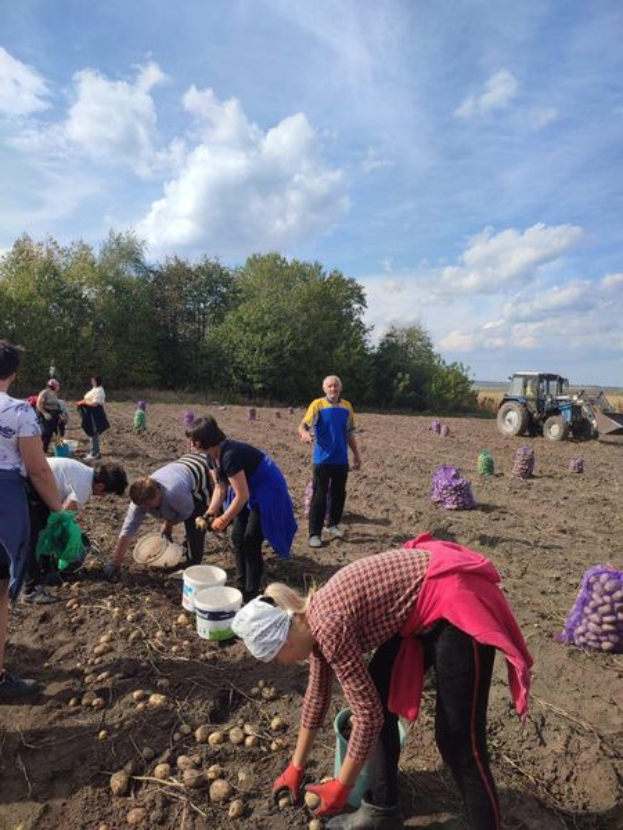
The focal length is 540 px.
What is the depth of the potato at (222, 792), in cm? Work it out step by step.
Endpoints: (220, 778), (220, 803)
True size ≈ 10.9 cm
Size in the image = 803 − 778 = 25 px
Distance from the camera = focal length × true size ÷ size in the image = 540 × 10.9 ÷ 25 = 235.4 cm
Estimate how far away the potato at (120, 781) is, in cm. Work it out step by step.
Endpoints: (120, 770), (119, 796)
True size ≈ 11.6 cm
Size in the image = √((120 − 119)² + (796 − 770)²) = 26 px
Distance from the camera = focal length × true size ÷ size in the image = 540 × 11.6 ÷ 26 = 240.9 cm
